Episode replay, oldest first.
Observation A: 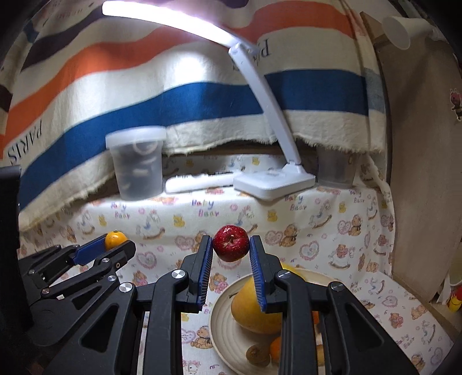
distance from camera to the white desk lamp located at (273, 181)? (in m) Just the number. 0.247
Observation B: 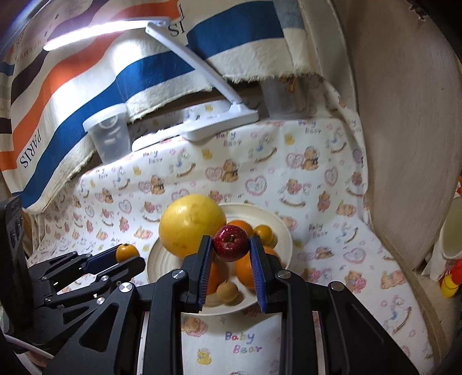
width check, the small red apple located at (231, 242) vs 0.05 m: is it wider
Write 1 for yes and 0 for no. 0
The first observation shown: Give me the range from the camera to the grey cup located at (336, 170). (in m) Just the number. 0.275
